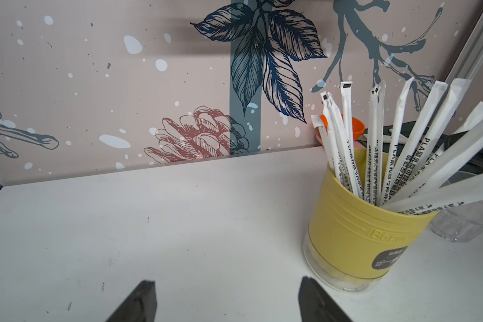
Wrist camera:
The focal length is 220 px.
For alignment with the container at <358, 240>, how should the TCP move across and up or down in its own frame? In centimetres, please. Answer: Move 14.4 centimetres to the right and 8.9 centimetres down.
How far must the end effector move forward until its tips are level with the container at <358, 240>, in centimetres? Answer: 11.5 centimetres or so.
